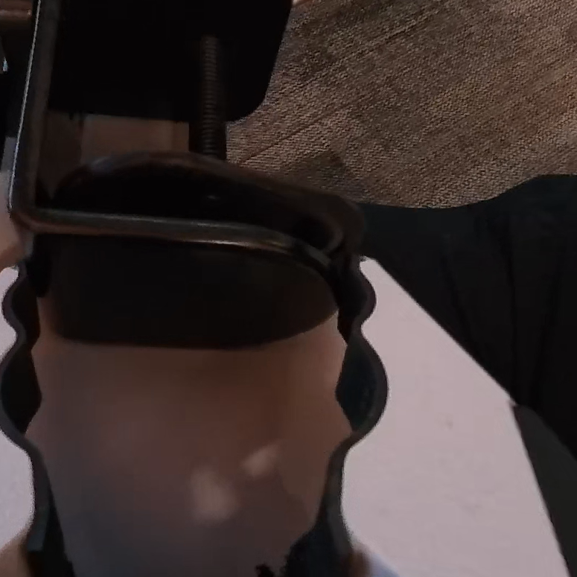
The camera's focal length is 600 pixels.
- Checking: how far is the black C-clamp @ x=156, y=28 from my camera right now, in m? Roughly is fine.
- 0.16 m
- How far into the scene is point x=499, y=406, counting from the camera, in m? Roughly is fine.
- 0.10 m
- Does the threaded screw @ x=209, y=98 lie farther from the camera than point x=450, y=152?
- nope
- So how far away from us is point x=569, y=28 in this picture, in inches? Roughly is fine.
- 55 in
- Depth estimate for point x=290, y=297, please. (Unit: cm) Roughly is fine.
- 14 cm
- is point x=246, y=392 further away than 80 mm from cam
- yep
